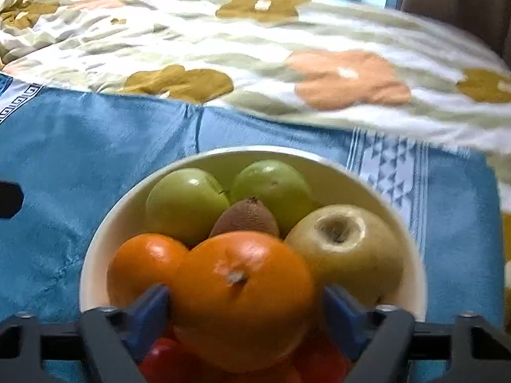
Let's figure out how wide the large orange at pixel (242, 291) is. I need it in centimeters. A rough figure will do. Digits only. 5
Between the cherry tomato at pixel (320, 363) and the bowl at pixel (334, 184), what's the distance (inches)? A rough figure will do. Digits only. 5
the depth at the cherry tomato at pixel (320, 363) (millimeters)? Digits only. 167
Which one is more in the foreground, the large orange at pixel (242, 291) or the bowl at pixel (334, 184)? large orange
